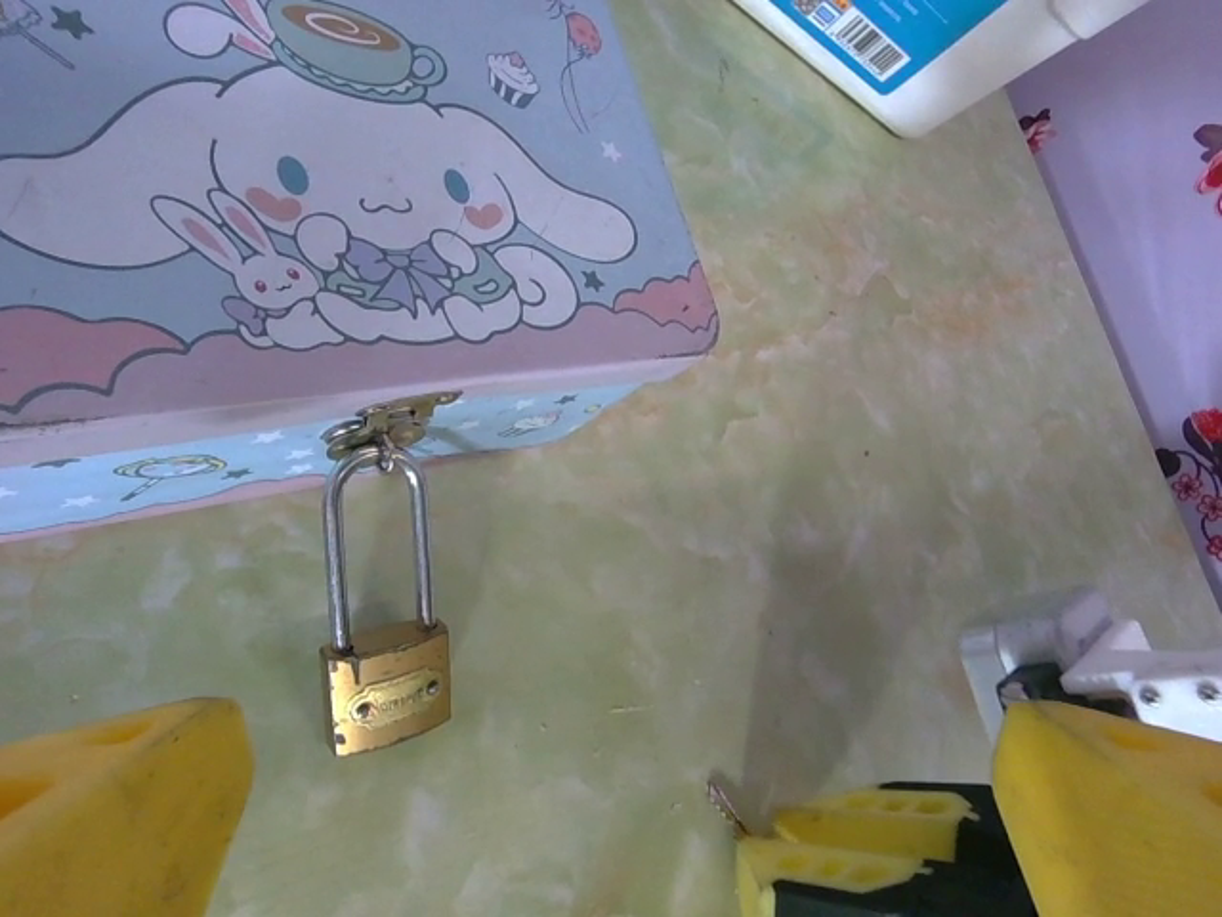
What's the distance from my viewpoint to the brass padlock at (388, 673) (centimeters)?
Its depth is about 18 centimeters.
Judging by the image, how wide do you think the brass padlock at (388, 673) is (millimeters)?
Something like 24 millimeters.
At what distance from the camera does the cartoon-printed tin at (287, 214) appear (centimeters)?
Maybe 14 centimeters.
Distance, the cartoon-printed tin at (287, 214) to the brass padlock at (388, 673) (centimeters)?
Just about 10 centimeters.
